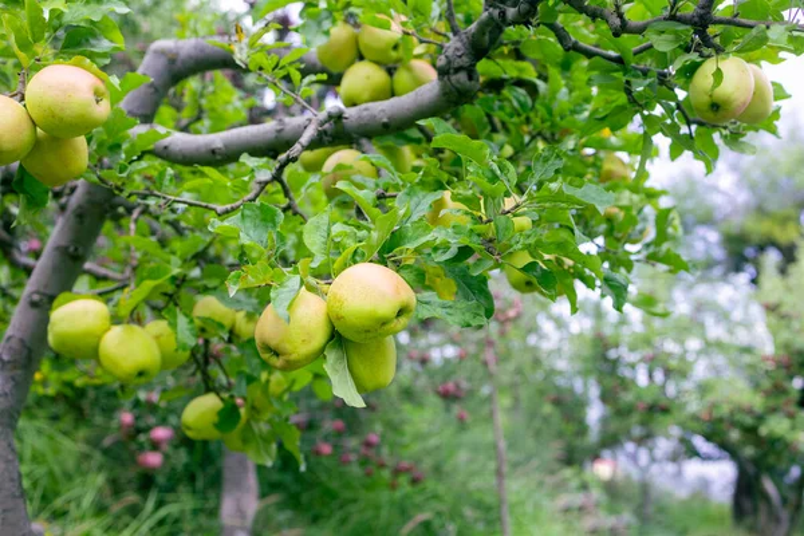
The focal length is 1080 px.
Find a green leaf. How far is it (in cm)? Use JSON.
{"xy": [341, 374], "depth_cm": 87.9}
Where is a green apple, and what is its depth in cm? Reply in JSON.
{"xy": [370, 302], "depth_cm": 83.9}
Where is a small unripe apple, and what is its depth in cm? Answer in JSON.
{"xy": [67, 101], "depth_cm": 94.4}
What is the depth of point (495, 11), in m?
1.044
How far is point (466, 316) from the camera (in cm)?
91.5
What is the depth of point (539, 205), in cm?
96.8
